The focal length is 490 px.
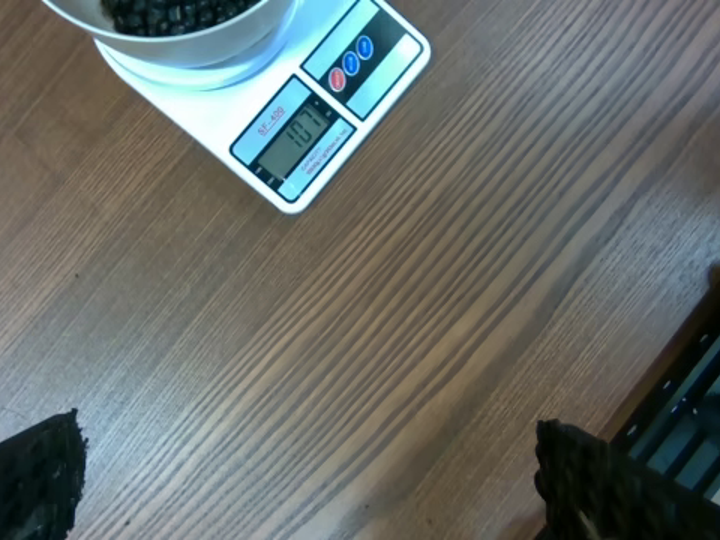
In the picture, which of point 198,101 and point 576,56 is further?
point 576,56

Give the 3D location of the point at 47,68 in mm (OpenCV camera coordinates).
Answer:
(-220, -142, 323)

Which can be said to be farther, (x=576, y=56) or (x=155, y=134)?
(x=576, y=56)

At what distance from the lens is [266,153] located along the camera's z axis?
31.3 cm

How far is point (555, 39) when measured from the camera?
1.172 feet

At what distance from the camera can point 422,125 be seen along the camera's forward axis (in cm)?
34.5

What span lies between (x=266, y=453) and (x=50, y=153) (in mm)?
254

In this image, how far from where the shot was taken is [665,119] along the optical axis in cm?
36.1

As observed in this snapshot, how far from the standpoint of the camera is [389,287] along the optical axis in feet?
1.099

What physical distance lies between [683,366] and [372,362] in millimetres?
211

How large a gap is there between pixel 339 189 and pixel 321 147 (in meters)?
0.032

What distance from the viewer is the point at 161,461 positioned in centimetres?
31.4

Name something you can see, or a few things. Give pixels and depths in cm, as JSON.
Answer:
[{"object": "wooden worktop", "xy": [440, 302], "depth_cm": 33.8}, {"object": "small white digital scale", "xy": [291, 126], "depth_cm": 31.6}]

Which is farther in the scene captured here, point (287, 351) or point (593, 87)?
point (593, 87)

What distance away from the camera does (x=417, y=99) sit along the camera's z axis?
34.6 cm

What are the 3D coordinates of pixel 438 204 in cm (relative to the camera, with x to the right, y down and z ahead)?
(5.3, -4.5, 34.2)

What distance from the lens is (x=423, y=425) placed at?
33.1 cm

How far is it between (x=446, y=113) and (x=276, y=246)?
0.496ft
